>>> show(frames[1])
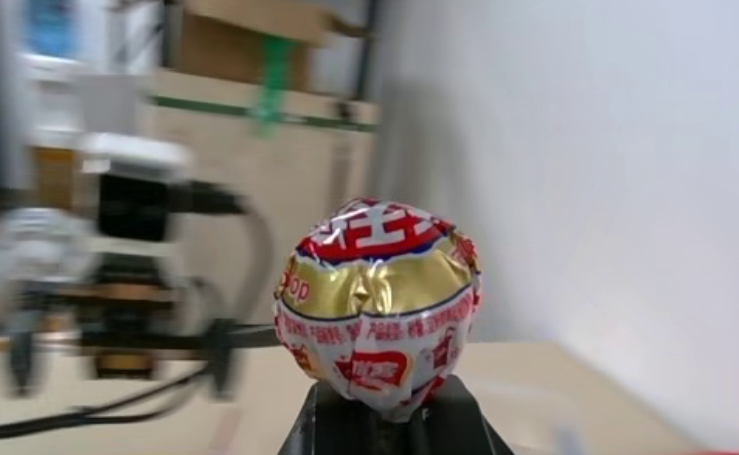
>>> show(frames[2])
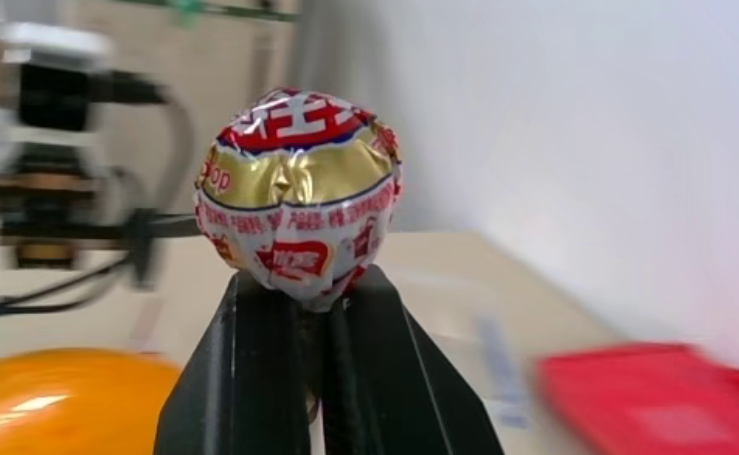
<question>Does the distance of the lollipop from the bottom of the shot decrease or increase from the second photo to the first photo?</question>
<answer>decrease</answer>
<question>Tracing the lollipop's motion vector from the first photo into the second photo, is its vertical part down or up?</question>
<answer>up</answer>
